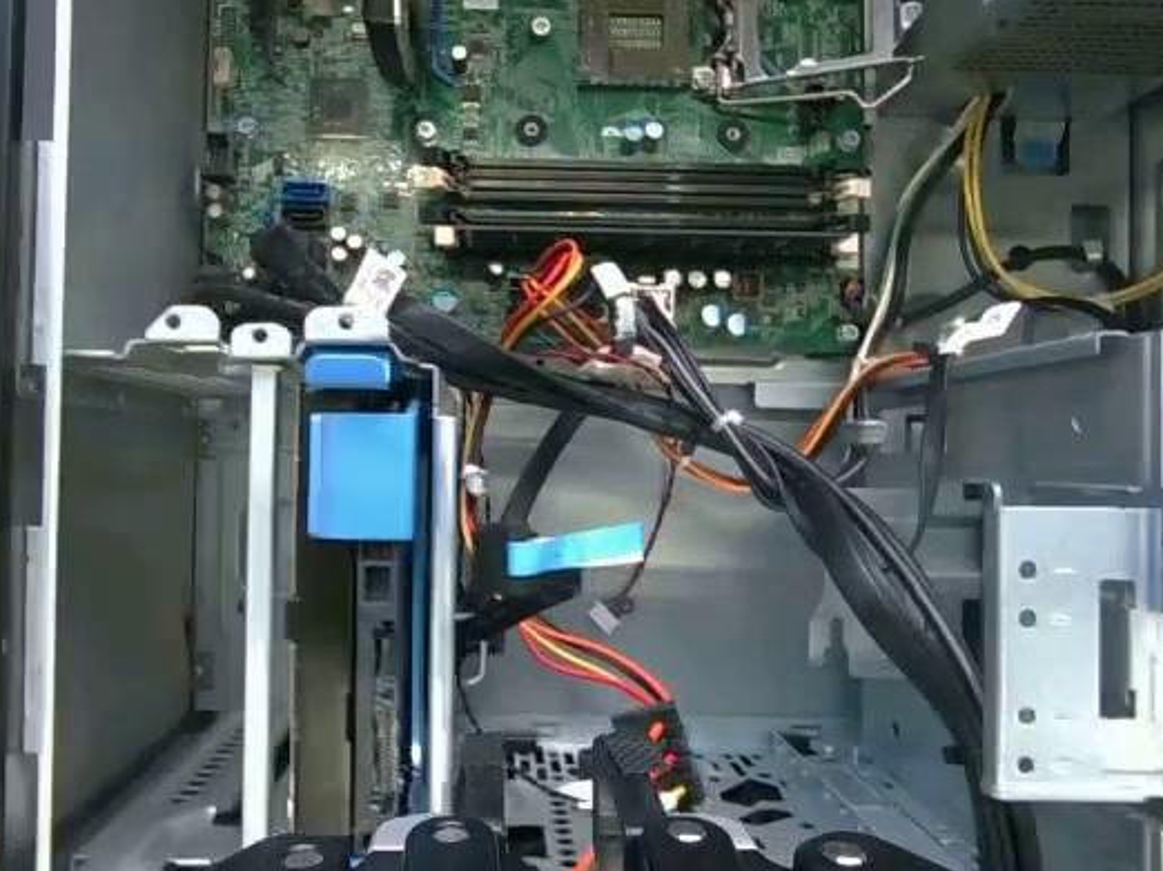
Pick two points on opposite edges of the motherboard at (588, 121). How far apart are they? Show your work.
Physical span ≈ 24.5 cm
Opposite edges: (209, 116), (866, 125)
Apparent span = √((866 - 209)² + (125 - 116)²) = 657 px
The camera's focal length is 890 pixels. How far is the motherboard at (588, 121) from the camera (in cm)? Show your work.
Depth = focal length × physical span / apparent span = 890 × 24.5 / 657 = 33.2 cm
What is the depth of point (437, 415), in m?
0.198
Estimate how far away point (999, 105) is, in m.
0.319
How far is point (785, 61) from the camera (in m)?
0.328
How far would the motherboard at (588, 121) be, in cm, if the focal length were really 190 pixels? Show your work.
Depth = focal length × physical span / apparent span = 190 × 24.5 / 657 = 7.1 cm
